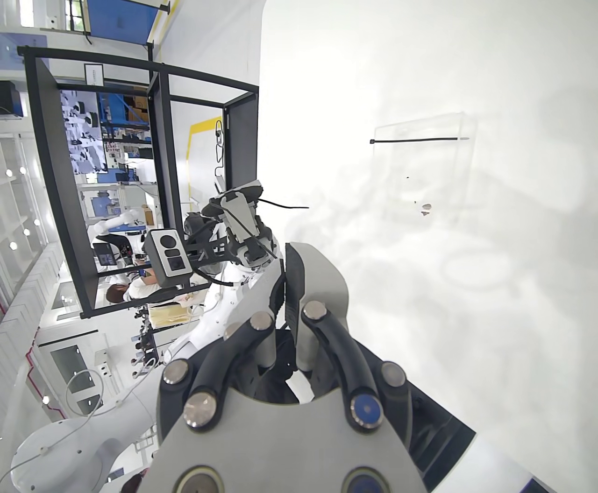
How far does the camera sit from pixel column 199, row 38? A rough figure will do.
Answer: 205 centimeters
For my depth test, please say which of pixel column 390, row 18 and pixel column 252, row 134 is the farther object.
Answer: pixel column 252, row 134
If you measured from the camera, how much farther would pixel column 288, row 374 be than pixel column 491, row 324? A rough figure will do.
Answer: 81 centimeters
What's the depth of pixel column 402, row 295 in this frame? A rough figure will do.
Answer: 31 centimeters
depth of pixel column 43, row 269
A rough figure will do.
Answer: 370 centimeters
